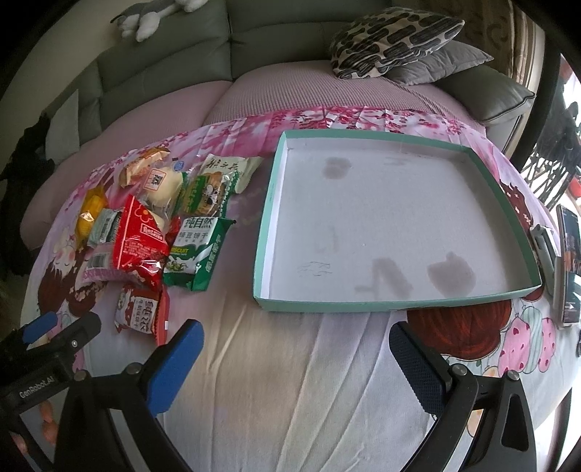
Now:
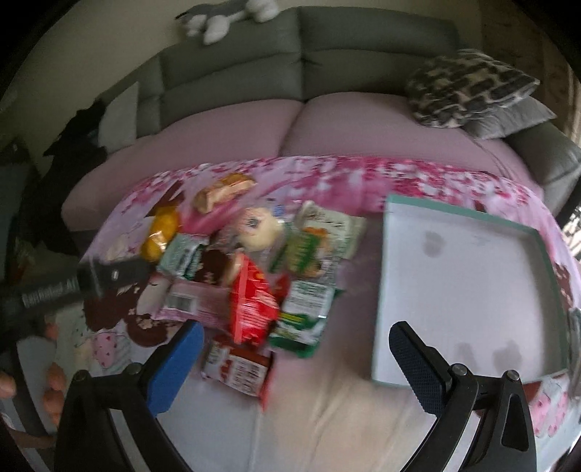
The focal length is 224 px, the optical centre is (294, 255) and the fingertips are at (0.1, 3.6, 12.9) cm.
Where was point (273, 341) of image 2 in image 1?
[166, 277]
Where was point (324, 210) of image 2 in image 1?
[223, 158]
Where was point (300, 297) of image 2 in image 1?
[189, 231]
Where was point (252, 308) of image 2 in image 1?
[134, 240]
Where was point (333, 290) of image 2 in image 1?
[217, 219]
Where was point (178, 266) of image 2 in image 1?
[101, 234]
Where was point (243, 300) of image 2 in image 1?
[126, 233]
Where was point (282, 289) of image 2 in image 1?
[174, 228]
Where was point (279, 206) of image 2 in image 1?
[179, 162]
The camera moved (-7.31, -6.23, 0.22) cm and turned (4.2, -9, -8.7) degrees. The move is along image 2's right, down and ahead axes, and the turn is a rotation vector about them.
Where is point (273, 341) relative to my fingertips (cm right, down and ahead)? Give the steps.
Match in image 1: (166, 277)
Lens distortion: too large to triangulate
Depth by eye ≈ 20.0 cm
Right of the camera ≈ -2.0 cm
Down from the camera ≈ 8.0 cm
Offset = (right, down, depth) - fingertips = (-2.0, 8.0, 20.0) - (0.1, 3.6, 12.9) = (-2.1, 4.4, 7.1) cm
If I closed now, would that point be between the fingertips? no
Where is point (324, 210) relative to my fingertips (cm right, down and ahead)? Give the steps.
Match in image 1: (223, 158)
Lens distortion: too large to triangulate
Depth by eye ≈ 28.7 cm
Right of the camera = (x - centre x) × depth / focal length = (324 - 294) × 28.7 / 224 = 3.8 cm
Down from the camera = (y - centre y) × depth / focal length = (210 - 255) × 28.7 / 224 = -5.8 cm
Offset = (right, down, depth) - fingertips = (3.8, -5.8, 28.7) - (0.1, 3.6, 12.9) = (3.7, -9.4, 15.8) cm
If I closed now, would that point be between the fingertips? no
